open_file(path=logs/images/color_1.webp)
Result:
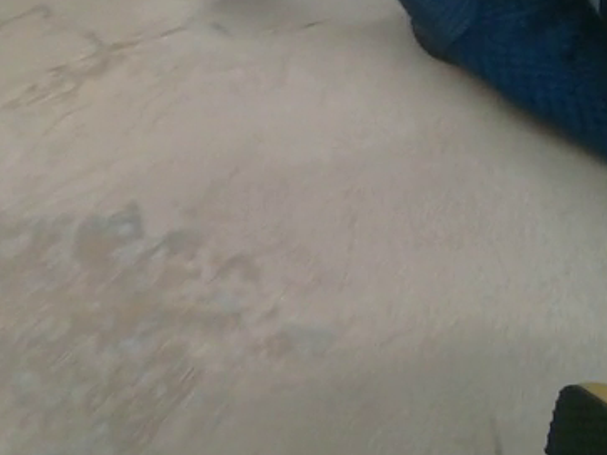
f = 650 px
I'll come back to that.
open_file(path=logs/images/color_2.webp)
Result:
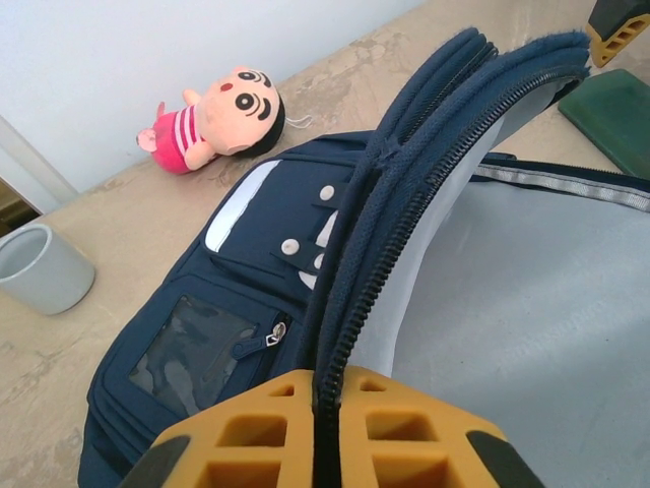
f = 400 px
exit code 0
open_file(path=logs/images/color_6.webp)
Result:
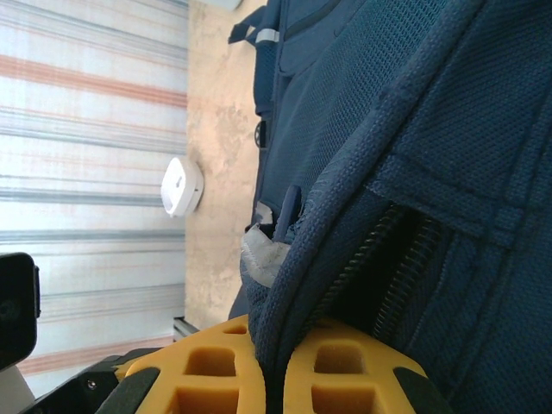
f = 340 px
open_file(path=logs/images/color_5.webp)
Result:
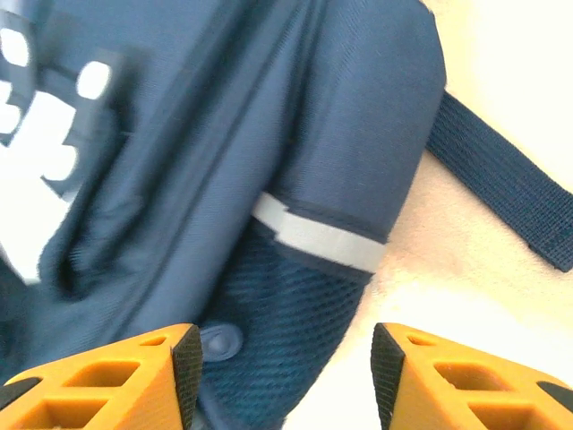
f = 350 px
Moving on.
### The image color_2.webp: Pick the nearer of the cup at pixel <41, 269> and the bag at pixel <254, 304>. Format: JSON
{"estimate": "bag"}

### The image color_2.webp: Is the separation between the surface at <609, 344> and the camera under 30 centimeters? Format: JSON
{"estimate": true}

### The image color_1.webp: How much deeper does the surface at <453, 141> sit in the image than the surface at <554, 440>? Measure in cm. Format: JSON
{"estimate_cm": 10.4}

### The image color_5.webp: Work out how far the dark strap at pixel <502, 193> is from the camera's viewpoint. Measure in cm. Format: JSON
{"estimate_cm": 14.7}

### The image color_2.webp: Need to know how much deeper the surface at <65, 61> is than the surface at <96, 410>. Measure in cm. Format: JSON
{"estimate_cm": 22.8}

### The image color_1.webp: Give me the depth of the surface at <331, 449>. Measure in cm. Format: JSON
{"estimate_cm": 16.1}

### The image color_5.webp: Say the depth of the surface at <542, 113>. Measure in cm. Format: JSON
{"estimate_cm": 14.7}

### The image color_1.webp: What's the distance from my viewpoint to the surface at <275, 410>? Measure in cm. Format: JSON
{"estimate_cm": 16.9}

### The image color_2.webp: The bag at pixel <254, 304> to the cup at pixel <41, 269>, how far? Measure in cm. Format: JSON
{"estimate_cm": 23.6}

